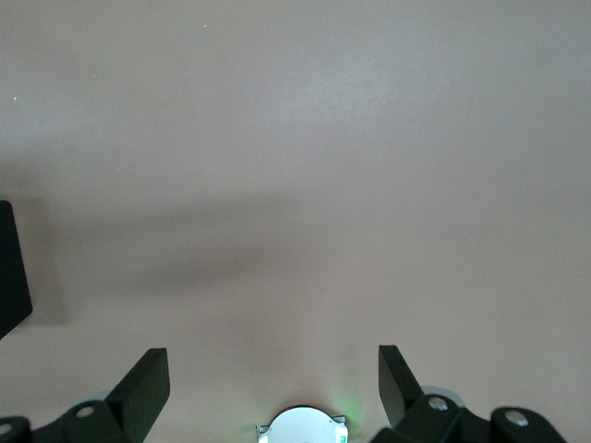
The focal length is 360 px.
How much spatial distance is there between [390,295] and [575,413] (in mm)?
489

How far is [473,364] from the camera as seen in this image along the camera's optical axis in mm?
716

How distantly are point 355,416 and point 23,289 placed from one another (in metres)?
0.691

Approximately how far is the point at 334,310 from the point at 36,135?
61.1 centimetres

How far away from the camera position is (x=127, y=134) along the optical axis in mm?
603

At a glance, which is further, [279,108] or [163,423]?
[163,423]

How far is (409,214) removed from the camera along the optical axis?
2.105 feet

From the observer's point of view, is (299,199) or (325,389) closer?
(299,199)

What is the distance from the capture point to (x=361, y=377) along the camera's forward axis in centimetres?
72.2

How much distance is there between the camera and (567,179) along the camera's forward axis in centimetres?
62.9

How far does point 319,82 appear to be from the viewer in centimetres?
58.7

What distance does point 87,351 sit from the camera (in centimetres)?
70.1

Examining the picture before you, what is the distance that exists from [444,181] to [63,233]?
0.691m

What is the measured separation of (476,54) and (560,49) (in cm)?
13.8

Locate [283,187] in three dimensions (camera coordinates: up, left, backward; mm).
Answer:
(62, 24, -628)

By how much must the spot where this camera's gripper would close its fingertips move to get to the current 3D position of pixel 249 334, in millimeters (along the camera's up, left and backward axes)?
(-158, 83, -532)

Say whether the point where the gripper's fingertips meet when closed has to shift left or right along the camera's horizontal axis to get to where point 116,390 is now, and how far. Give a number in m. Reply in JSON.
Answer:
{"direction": "left", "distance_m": 0.051}

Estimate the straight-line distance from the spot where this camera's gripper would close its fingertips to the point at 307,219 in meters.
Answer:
0.484

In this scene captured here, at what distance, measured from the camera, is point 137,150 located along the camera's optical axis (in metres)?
0.610

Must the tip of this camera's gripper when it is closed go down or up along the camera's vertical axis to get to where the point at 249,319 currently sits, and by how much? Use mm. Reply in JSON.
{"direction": "down", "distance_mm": 127}

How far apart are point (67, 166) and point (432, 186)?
2.094ft

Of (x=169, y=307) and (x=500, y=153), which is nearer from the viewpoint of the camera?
(x=500, y=153)

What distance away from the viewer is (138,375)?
13.6 centimetres

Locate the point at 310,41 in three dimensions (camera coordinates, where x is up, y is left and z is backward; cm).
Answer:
(29.2, -2.1, -57.2)

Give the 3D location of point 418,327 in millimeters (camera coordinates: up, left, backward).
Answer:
(-204, -236, -695)
